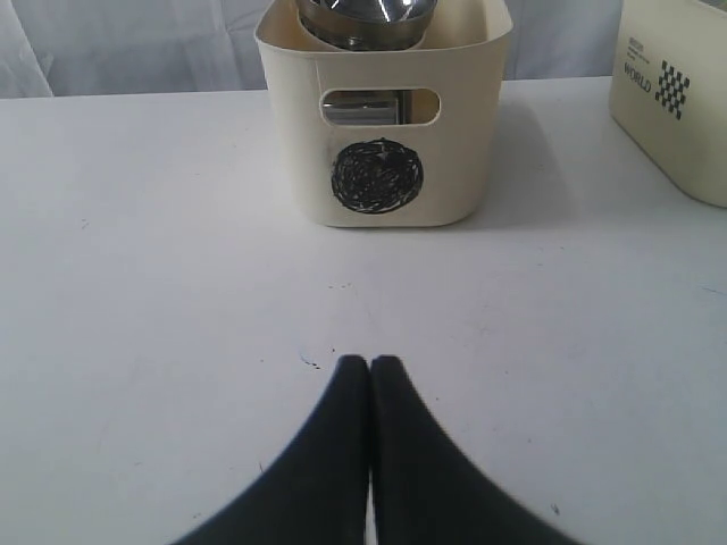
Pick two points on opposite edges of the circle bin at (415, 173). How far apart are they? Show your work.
True size ≈ 15.7 cm
Opposite edges: (274, 113), (495, 113)
Size in pixels = 495 − 274 = 221 px
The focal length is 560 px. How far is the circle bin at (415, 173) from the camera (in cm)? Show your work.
Distance = focal length × true size ÷ size in pixels = 560 × 15.7 ÷ 221 = 39.8 cm
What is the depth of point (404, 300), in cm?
37.2
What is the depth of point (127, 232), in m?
0.453
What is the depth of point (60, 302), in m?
0.383
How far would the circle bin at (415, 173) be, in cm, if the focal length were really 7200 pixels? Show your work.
Distance = focal length × true size ÷ size in pixels = 7200 × 15.7 ÷ 221 = 511.5 cm
